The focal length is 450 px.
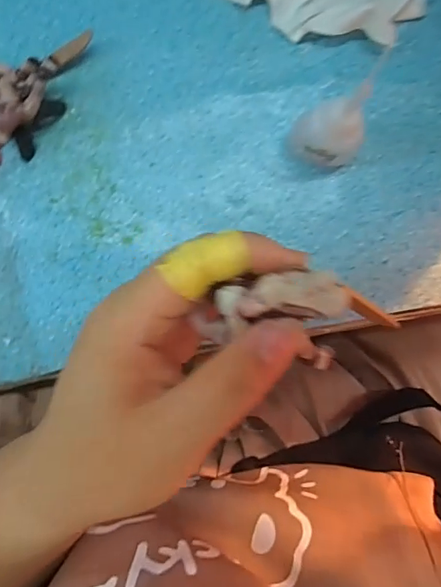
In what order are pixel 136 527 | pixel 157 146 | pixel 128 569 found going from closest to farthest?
pixel 128 569
pixel 136 527
pixel 157 146

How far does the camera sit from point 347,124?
24.8cm

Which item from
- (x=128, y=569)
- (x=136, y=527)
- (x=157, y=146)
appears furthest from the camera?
(x=157, y=146)

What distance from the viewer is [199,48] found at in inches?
9.68

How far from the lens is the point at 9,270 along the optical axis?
0.850 feet

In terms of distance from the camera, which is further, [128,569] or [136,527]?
[136,527]

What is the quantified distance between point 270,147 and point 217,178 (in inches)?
1.36

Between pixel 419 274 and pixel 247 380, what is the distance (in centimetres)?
14.9

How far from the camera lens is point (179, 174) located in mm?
253

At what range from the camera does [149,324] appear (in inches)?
6.11

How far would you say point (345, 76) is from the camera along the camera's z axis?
245 millimetres

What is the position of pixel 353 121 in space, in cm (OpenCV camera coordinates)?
(7.5, -9.8, 24.8)

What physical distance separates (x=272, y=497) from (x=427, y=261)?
153 mm

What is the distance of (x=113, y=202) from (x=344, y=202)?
0.132 meters

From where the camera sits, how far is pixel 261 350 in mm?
157

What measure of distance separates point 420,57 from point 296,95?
0.237ft

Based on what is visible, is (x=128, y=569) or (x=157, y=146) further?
(x=157, y=146)

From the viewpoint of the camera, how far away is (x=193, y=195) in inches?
10.01

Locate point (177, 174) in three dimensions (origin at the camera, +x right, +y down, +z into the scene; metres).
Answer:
(-0.025, -0.069, 0.253)

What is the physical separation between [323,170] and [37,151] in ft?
0.543

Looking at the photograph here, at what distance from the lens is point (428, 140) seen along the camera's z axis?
9.84 inches

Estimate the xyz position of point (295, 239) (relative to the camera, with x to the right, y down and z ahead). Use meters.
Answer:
(0.042, -0.032, 0.256)
